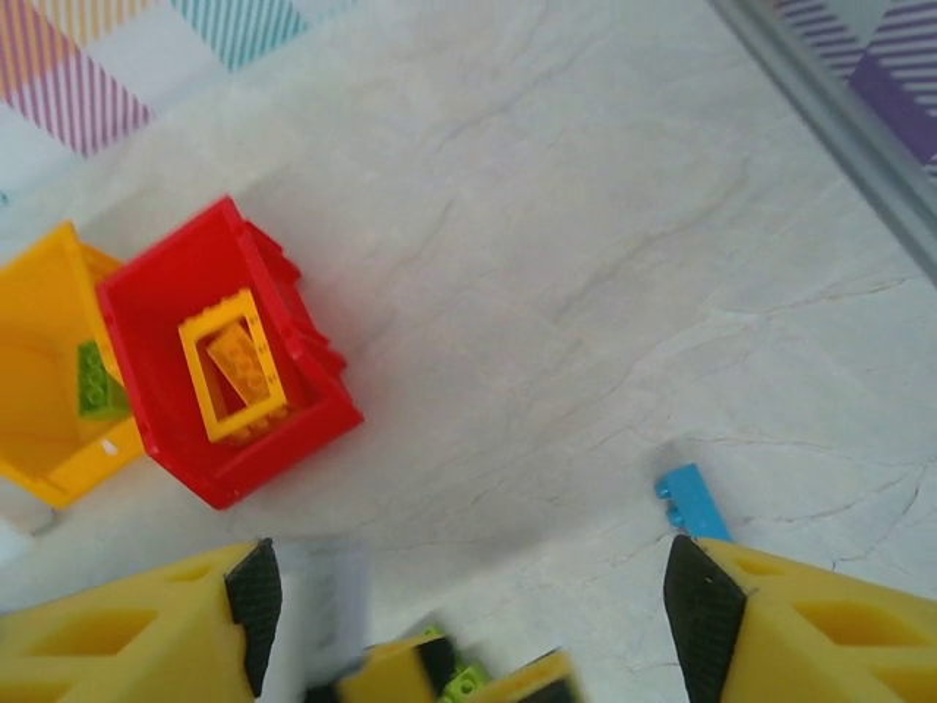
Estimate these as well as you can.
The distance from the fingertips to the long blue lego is 257 millimetres.
